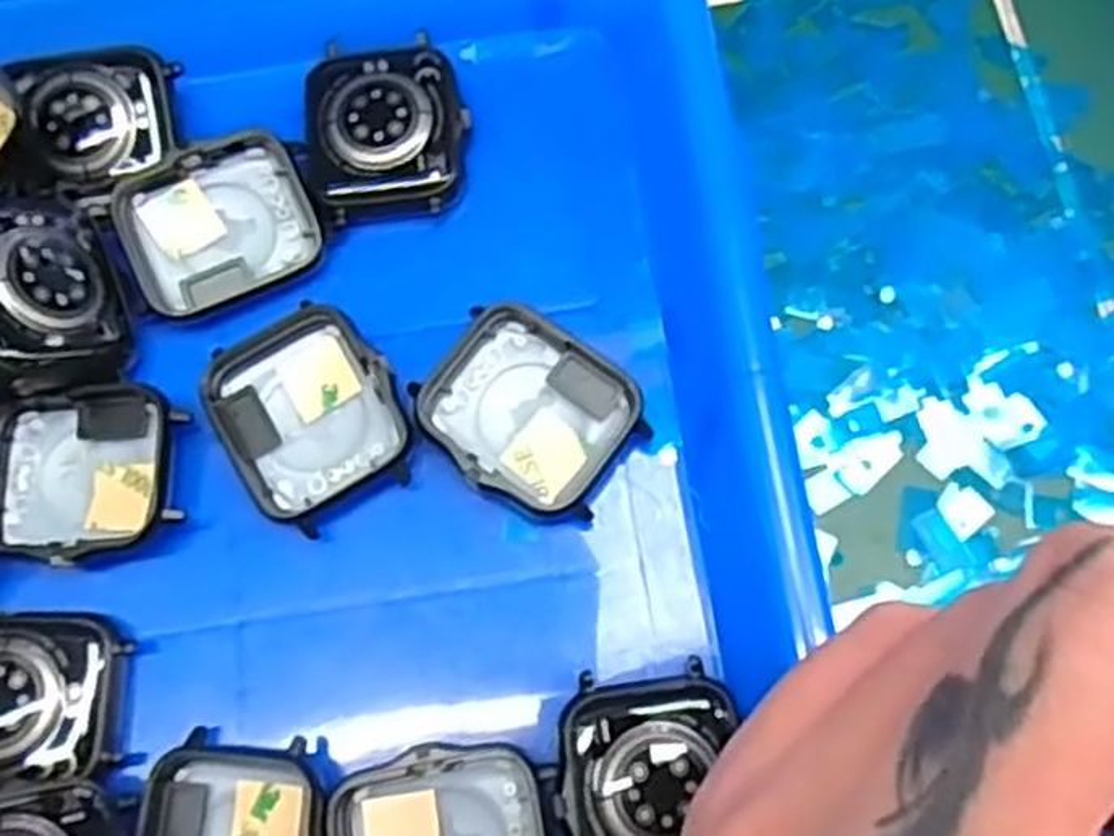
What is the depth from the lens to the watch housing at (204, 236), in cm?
26.1
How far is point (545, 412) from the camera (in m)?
0.242
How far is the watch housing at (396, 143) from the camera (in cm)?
26.7
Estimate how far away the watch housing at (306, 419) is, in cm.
24.8
